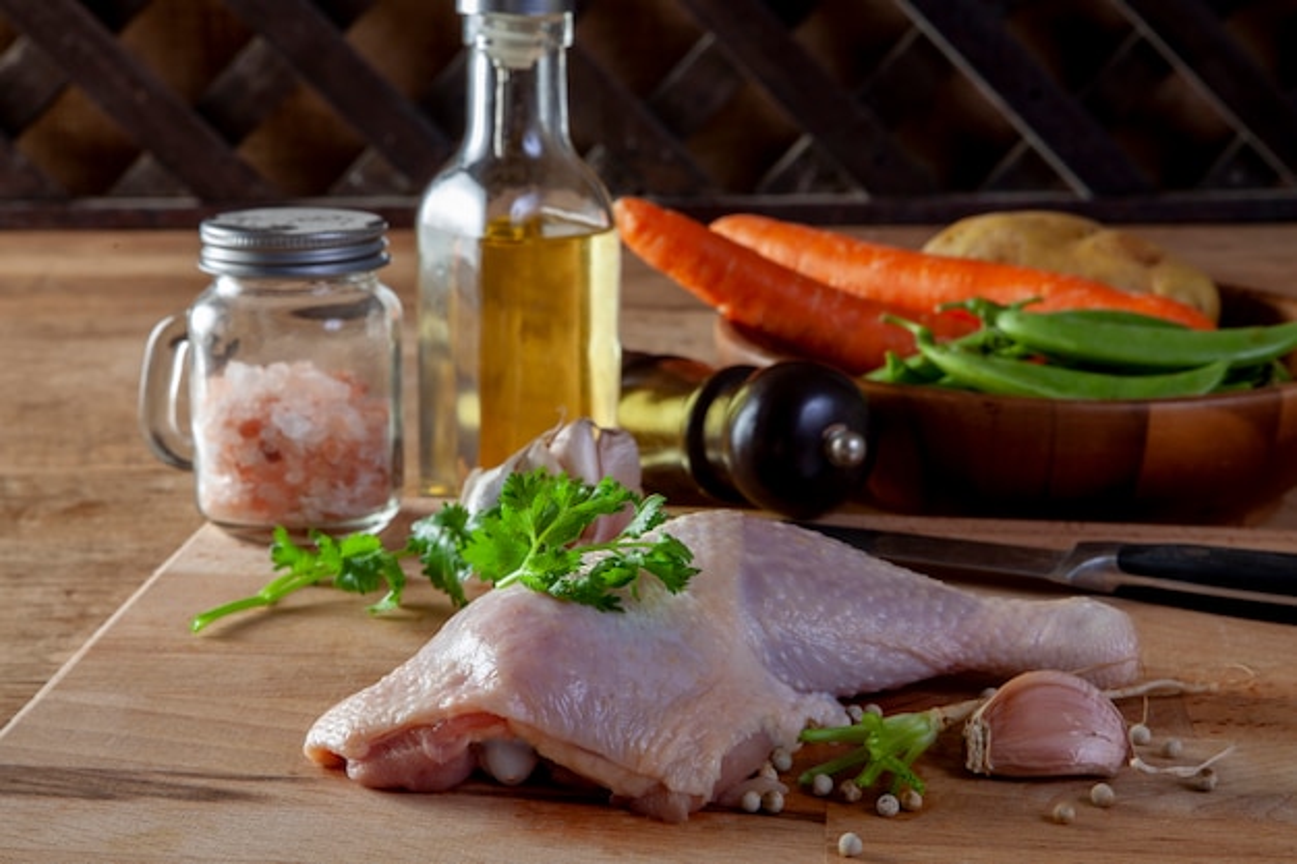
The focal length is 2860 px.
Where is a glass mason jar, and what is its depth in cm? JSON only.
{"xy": [284, 373], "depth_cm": 84.4}
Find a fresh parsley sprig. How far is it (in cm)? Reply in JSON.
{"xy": [494, 548], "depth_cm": 73.3}
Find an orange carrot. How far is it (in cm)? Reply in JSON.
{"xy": [931, 272], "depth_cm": 106.0}
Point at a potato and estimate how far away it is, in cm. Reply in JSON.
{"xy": [1078, 253], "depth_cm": 108.2}
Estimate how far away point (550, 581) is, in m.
0.708
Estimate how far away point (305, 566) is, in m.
0.809
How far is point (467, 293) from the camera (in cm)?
88.3
